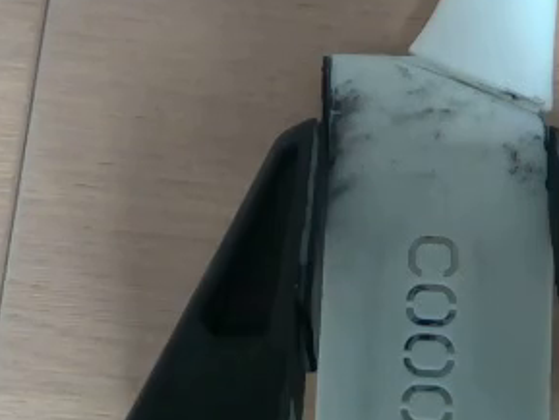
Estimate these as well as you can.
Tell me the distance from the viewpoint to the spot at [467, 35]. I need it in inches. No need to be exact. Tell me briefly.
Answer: 5 inches, roughly.
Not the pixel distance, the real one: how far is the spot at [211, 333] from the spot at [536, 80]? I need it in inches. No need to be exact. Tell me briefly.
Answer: Best guess: 3 inches.
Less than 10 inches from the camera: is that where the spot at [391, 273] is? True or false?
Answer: true
